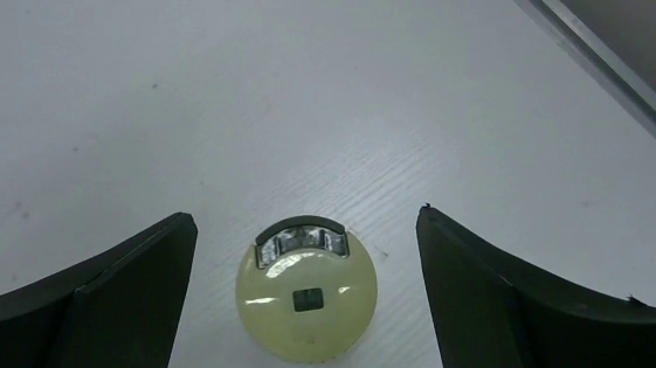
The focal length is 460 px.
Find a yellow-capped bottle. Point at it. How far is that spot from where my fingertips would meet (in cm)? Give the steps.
Where the fingertips would meet: pixel (304, 221), depth ≈ 14.9 cm
Yellow-capped bottle: pixel (306, 301), depth ≈ 14.8 cm
Ahead = object depth - fingertip depth = 14.8 - 14.9 = -0.1 cm
Right of the fingertips ≈ 0.1 cm
Down from the fingertips ≈ 2.6 cm
Distance = sqrt(ahead^2 + right^2 + down^2) = sqrt((-0.1)^2 + 0.1^2 + 2.6^2) = 2.6 cm
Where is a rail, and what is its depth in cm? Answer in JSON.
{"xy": [552, 18], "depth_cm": 31.5}
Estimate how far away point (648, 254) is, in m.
0.261
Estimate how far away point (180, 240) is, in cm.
13.4
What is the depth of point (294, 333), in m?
0.147
